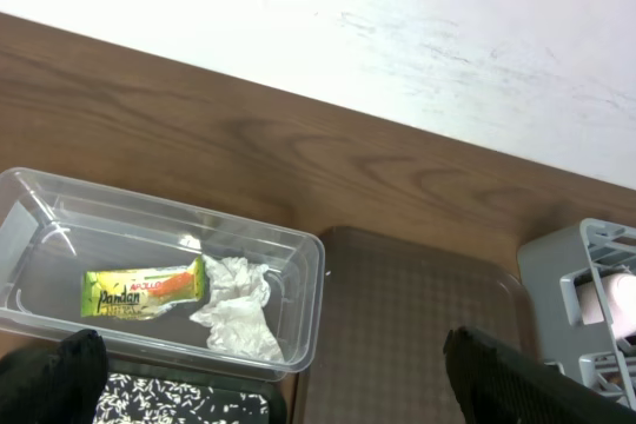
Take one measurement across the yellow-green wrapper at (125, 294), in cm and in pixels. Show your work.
True size: about 13.0 cm
Endpoints: (81, 300), (204, 284)
Size in pixels = sqrt((204 - 81)^2 + (300 - 284)^2) = 124 px
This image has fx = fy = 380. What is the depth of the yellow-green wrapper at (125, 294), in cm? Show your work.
Distance from the camera = focal length * true size / size in pixels = 380 * 13.0 / 124 = 39.8 cm
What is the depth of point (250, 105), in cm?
59.4
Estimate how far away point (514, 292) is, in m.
0.520
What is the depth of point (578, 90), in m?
0.528
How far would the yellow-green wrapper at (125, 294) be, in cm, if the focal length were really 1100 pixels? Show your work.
Distance from the camera = focal length * true size / size in pixels = 1100 * 13.0 / 124 = 115.3 cm
